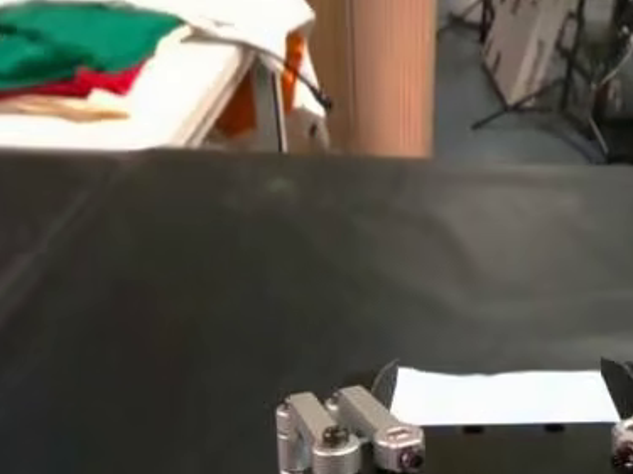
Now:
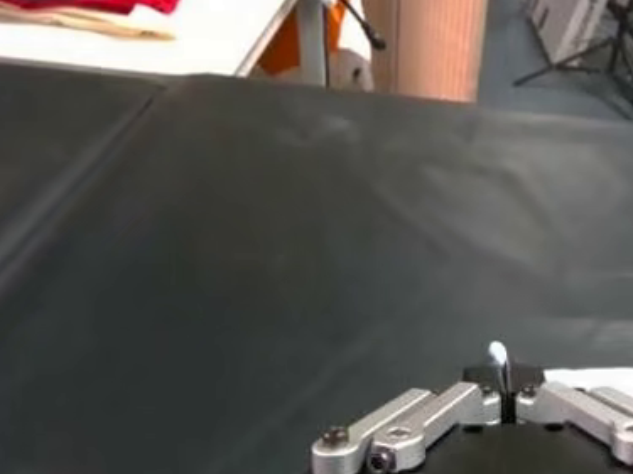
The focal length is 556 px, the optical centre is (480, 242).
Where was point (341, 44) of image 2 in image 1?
[296, 104]
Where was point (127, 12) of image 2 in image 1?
[85, 96]
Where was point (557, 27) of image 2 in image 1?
[511, 71]
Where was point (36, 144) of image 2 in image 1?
[3, 222]
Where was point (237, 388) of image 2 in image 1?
[186, 419]
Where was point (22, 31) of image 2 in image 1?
out of view
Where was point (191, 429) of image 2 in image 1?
[147, 455]
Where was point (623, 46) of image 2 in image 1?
[573, 84]
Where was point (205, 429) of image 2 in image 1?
[158, 454]
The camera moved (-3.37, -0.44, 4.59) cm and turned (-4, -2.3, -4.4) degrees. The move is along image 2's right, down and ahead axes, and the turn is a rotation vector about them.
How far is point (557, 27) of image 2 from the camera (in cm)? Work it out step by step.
Match in image 1: (511, 71)
Lens distortion: small
With the camera's turn undone = (511, 71) rotated by (4, 2.3, 4.4) degrees = (549, 31)
Disparity in x = 549 - 557 = -8 px, too small to triangulate
Depth: about 248.4 cm
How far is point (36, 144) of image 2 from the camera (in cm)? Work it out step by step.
Match in image 1: (3, 222)
Lens distortion: too large to triangulate
Depth: about 30.5 cm
